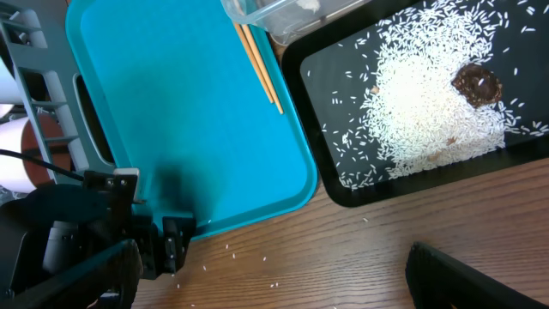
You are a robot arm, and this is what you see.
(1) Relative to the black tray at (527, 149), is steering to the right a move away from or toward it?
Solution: toward
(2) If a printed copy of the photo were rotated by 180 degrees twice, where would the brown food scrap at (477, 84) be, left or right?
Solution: right
